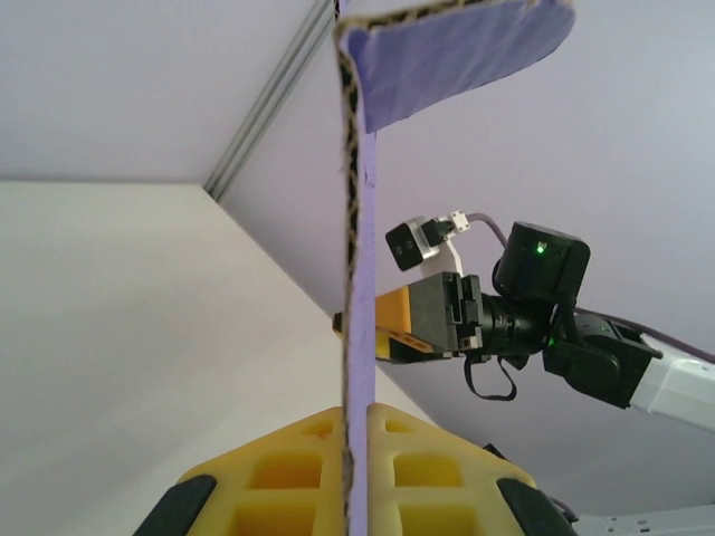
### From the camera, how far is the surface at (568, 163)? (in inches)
27 in

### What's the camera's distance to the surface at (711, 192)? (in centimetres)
62 cm

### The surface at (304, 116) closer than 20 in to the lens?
No

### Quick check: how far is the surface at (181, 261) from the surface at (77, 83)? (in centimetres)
26 cm

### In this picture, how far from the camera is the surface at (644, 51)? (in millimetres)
623 mm

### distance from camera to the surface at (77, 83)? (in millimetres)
535 mm

